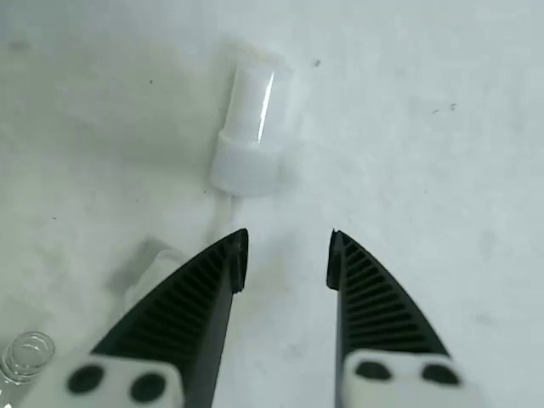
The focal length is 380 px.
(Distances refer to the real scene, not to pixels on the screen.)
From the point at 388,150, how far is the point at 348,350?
78mm

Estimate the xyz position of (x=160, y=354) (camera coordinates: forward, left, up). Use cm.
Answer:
(8.3, 2.6, -3.2)

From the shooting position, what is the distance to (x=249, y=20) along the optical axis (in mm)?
124

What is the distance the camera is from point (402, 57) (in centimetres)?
12.5

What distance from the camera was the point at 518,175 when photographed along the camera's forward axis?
0.139 m

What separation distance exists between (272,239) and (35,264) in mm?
109

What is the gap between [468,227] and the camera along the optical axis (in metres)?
0.149

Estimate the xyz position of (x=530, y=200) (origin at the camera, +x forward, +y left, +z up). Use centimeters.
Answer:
(14.2, -9.3, 0.2)

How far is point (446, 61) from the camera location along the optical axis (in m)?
0.124

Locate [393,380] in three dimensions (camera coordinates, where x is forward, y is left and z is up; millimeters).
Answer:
(73, -22, -34)

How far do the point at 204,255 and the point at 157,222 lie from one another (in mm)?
50

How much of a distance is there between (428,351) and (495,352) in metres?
0.118

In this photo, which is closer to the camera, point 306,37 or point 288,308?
point 306,37

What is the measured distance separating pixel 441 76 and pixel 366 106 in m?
0.025

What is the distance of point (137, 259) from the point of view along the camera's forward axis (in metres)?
0.168

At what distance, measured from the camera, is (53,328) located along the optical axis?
0.190 m

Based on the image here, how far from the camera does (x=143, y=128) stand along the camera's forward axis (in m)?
0.142

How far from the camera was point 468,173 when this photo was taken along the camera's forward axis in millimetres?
140

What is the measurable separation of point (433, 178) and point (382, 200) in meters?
0.019

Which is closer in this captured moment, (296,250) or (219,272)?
(219,272)
